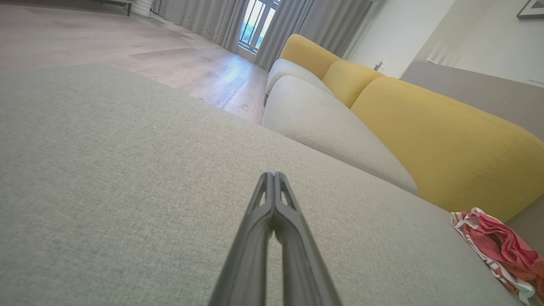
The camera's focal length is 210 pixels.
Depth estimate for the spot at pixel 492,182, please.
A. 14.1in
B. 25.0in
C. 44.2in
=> B
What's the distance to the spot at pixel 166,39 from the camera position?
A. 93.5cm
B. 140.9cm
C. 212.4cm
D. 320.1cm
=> C
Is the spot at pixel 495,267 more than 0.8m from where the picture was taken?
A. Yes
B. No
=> B
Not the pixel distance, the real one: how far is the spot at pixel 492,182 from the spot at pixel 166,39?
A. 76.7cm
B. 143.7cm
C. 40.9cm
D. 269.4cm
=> D
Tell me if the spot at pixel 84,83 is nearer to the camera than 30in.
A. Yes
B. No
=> A
